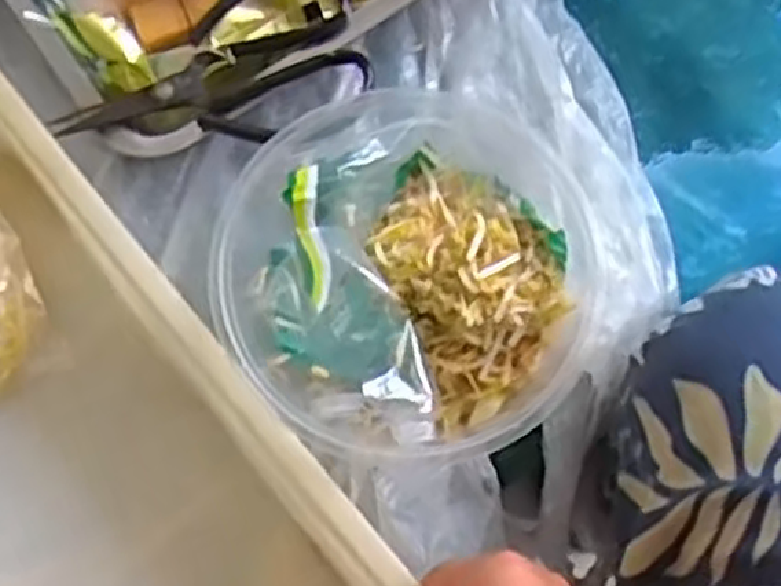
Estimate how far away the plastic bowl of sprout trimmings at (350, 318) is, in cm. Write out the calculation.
Endpoints: (208, 274), (599, 274)
Real size: about 17.7 cm
Apparent size = 599 - 208 = 391 px
Focal length: about 1040 px
Depth = focal length * real size / apparent size = 1040 * 17.7 / 391 = 47.1 cm
